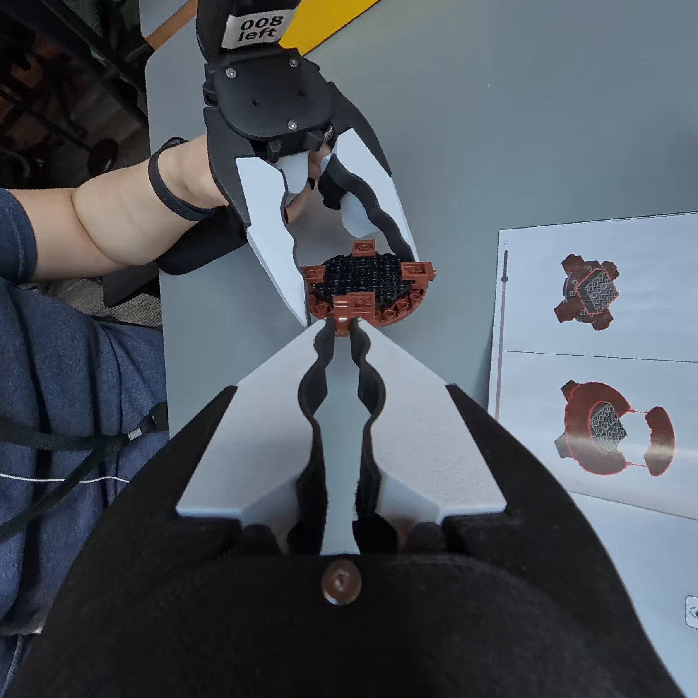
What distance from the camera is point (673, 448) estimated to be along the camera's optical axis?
7.47 inches

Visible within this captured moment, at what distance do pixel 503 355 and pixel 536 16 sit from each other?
294mm

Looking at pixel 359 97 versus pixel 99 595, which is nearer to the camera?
pixel 99 595

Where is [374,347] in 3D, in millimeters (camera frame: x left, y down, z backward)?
(-8, -1, -113)

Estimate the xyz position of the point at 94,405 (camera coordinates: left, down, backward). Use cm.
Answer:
(26.2, 5.9, -34.1)

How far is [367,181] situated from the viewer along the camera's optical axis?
0.713 ft

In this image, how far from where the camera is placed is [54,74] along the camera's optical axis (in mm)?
2072

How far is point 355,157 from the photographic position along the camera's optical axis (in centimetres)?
21.6

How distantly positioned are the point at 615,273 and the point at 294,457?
0.261 meters

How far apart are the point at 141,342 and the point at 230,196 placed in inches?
12.58

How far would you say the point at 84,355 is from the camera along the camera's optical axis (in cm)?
34.5

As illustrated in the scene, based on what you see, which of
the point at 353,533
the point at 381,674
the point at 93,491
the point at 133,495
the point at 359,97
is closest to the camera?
the point at 381,674

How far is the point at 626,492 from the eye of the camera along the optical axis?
198 millimetres

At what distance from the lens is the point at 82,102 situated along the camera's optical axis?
220.9 cm

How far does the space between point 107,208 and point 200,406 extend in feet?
0.748

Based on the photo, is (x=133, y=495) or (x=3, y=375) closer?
(x=133, y=495)

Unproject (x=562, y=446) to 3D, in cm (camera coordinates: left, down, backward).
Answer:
(-13.3, 6.1, -20.8)

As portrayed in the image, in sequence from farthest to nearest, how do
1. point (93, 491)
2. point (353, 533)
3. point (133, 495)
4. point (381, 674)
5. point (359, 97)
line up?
point (359, 97)
point (93, 491)
point (353, 533)
point (133, 495)
point (381, 674)

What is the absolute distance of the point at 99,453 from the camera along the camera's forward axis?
1.030 ft

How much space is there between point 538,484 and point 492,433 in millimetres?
15

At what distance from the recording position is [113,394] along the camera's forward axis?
361 millimetres

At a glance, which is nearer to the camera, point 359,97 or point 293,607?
point 293,607

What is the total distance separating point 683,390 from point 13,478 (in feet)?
1.579
